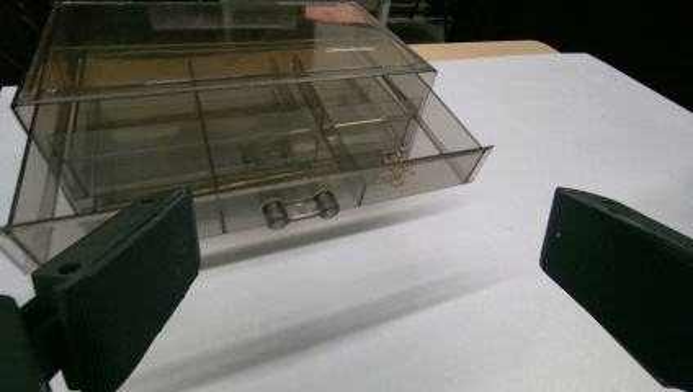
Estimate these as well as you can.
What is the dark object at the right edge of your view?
One of my gripper's fingers.

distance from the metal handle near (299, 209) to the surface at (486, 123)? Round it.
30cm

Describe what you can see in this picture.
A smoky, transparent organizer with its drawer pulled open sits on a white surface, with two dark gripper fingers in the foreground.

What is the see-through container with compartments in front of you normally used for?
It is normally used for storing and organizing small items.

